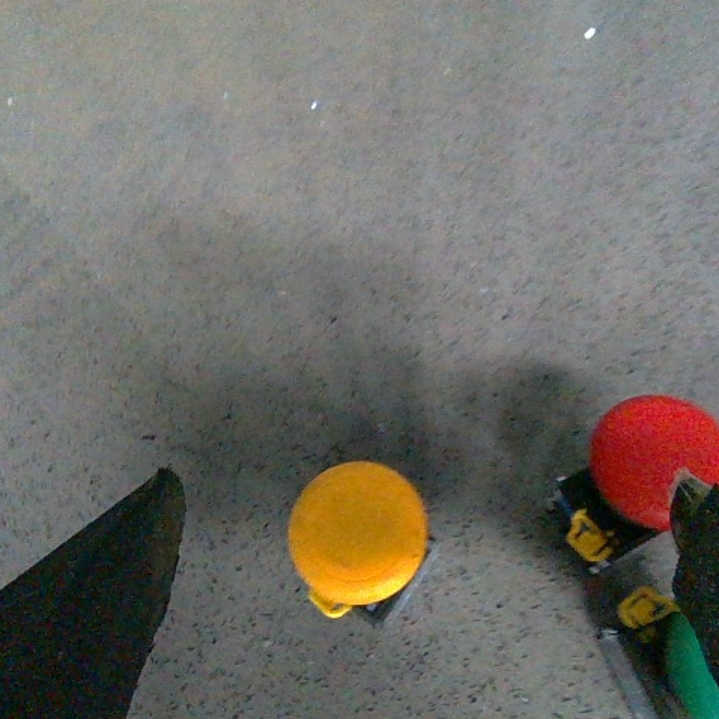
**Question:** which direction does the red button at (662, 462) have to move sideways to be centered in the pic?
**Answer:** left

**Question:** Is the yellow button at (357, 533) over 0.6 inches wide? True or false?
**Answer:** true

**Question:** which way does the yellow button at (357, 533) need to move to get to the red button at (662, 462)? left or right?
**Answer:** right

